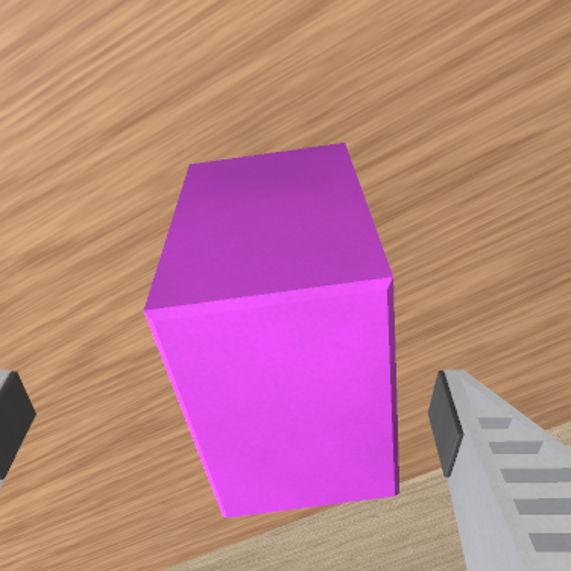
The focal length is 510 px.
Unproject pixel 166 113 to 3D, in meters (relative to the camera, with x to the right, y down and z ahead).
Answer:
(-0.030, -0.043, 0.125)

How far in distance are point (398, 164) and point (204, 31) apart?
6.0cm

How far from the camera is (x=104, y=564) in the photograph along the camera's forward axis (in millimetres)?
256

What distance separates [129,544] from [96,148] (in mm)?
195

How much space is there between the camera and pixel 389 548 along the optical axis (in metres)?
1.789

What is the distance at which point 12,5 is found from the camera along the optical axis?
0.110m

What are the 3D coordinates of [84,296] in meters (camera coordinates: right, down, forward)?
(-0.062, 0.003, 0.159)

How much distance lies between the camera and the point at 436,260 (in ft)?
0.509

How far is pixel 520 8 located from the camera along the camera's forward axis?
0.113 meters

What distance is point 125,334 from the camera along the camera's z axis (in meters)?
0.169

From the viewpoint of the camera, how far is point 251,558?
1783 millimetres

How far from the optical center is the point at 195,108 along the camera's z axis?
125 millimetres

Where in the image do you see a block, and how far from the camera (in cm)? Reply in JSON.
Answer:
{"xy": [281, 331], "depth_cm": 8.6}
